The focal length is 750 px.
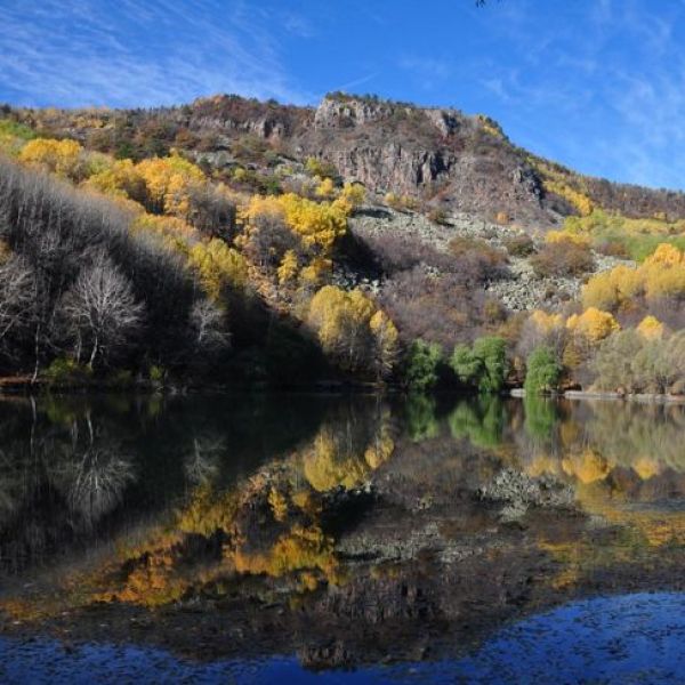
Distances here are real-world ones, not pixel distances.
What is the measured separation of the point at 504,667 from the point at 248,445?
72.6 ft

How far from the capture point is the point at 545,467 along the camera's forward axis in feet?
89.3

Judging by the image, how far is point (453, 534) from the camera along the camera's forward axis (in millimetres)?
16344

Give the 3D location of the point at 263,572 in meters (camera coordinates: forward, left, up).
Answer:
(12.95, 1.37, -3.96)

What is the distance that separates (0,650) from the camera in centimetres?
909

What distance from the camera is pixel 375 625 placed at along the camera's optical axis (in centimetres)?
1053

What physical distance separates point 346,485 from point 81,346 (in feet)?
127

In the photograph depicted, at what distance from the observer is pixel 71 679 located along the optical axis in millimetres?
8336

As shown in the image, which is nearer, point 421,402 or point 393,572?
point 393,572

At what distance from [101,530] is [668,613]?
10605 mm

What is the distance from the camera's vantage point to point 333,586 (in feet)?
40.2

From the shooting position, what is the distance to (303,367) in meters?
75.3

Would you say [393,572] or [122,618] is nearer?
[122,618]

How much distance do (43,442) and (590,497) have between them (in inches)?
744

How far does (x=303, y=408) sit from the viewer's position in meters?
53.4

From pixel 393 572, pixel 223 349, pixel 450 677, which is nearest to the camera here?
pixel 450 677

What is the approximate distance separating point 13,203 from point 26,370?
39.1ft

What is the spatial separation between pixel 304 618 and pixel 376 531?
19.2ft

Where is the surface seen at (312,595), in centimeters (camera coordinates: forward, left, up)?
(1179, 47, -397)

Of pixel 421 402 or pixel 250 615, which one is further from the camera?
pixel 421 402

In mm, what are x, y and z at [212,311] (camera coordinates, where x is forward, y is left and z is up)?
(62812, 10833, 2625)

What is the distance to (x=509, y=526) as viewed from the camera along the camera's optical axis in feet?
56.2

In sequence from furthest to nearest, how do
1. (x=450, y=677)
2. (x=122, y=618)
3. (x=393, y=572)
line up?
(x=393, y=572) → (x=122, y=618) → (x=450, y=677)
